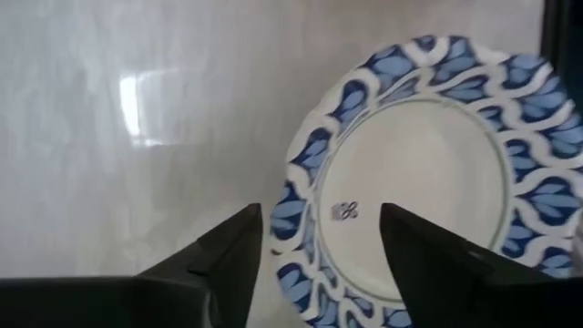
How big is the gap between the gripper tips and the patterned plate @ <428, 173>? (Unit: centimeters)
10.1 cm.
